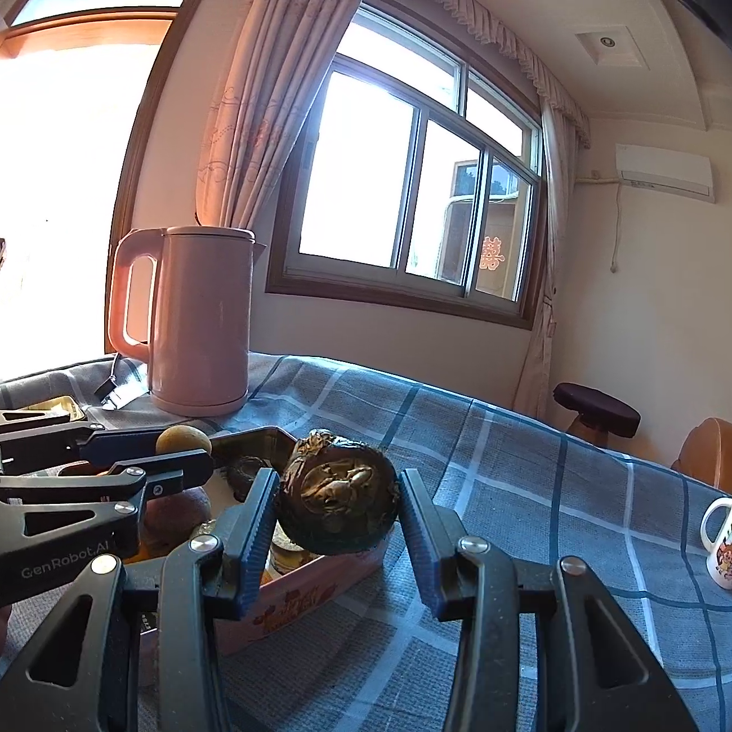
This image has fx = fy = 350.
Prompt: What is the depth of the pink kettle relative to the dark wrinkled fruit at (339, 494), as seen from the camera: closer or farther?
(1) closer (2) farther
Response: 2

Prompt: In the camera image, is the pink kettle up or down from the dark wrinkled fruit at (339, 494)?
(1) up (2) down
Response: 1

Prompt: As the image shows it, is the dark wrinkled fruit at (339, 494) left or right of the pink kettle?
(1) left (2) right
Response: 2

